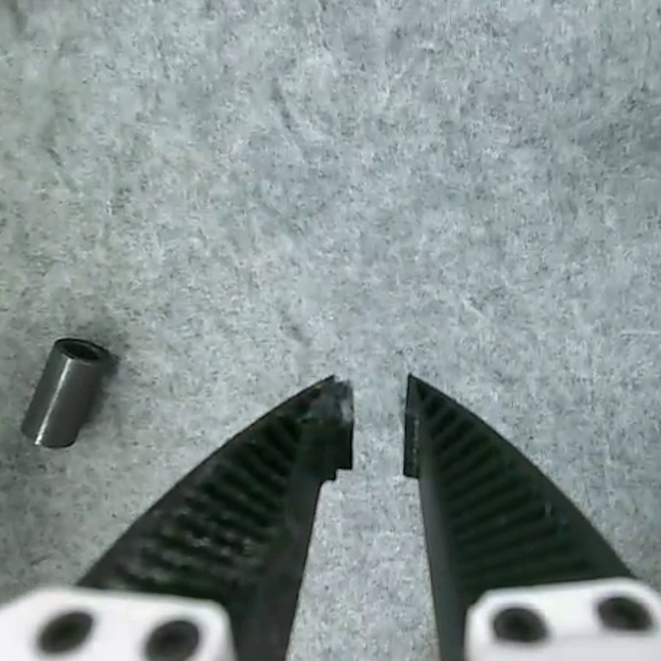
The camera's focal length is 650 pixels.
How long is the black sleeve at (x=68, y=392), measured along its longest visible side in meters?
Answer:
Around 0.038m long.
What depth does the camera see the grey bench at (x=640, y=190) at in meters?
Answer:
About 0.206m.
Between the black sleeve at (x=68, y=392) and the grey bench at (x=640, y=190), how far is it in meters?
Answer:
That's roughly 0.196m.
